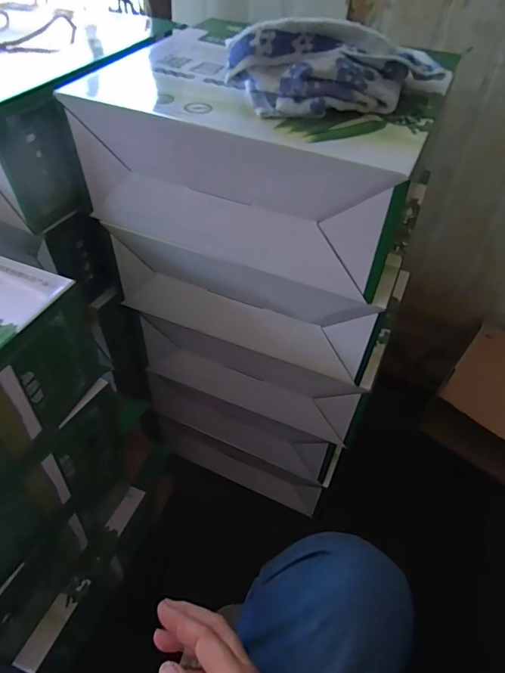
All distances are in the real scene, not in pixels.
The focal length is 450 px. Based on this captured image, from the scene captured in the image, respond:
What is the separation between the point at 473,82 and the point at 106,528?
36.89 inches

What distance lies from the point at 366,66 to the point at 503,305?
773mm

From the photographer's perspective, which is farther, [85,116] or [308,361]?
[308,361]

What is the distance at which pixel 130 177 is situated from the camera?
482 millimetres

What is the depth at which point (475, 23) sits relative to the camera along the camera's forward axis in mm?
709

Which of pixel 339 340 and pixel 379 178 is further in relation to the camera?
pixel 339 340

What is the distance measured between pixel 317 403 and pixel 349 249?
0.857 feet

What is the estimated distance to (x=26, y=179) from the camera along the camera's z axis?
481mm

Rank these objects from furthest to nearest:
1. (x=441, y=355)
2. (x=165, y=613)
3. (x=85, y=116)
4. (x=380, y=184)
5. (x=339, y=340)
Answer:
(x=441, y=355)
(x=339, y=340)
(x=85, y=116)
(x=380, y=184)
(x=165, y=613)

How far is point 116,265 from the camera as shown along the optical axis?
23.20 inches

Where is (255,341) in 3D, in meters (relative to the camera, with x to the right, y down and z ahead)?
(0.004, 0.007, 0.606)

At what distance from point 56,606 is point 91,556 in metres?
0.07

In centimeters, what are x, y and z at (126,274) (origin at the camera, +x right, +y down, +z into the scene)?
(-16.6, -8.1, 59.4)

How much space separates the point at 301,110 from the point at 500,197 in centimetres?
62.2

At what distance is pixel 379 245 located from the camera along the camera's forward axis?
40.4 cm

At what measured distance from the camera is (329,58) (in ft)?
1.29

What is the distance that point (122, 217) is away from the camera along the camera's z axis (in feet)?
1.73

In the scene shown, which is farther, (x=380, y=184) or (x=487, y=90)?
(x=487, y=90)

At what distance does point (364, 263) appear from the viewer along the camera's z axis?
434mm

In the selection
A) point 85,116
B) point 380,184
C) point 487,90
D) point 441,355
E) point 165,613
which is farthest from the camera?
point 441,355

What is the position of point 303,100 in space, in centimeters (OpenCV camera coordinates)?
(4.5, -20.9, 39.7)

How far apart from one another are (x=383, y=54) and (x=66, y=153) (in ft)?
1.14

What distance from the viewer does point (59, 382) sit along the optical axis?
1.503 ft
